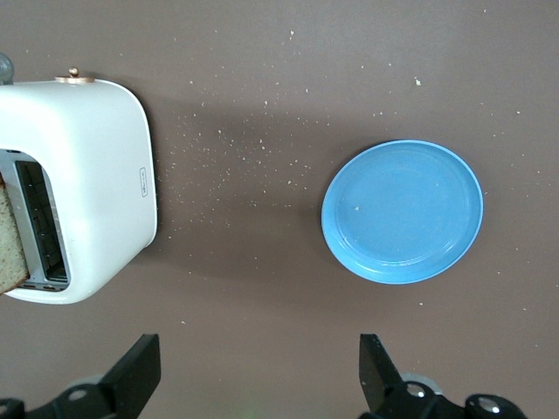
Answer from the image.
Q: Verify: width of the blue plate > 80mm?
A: yes
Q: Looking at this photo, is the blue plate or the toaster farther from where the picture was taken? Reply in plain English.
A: The blue plate, it's more distant.
